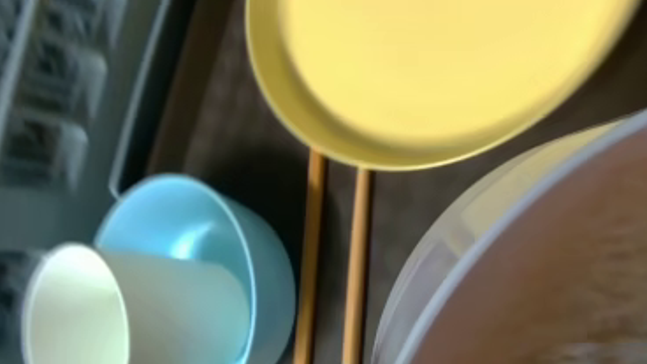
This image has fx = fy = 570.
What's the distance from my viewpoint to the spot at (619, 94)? Somewhere near 213 millimetres.
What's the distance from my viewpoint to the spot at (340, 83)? Somewhere near 278 millimetres.
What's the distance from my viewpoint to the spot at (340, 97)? Somewhere near 275 millimetres.
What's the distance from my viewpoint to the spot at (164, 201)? Somewhere near 294 millimetres.
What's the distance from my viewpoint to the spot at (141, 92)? Somewhere near 330 millimetres.
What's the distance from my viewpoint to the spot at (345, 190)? Somewhere near 279 millimetres.
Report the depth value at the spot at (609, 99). 215 millimetres, roughly.
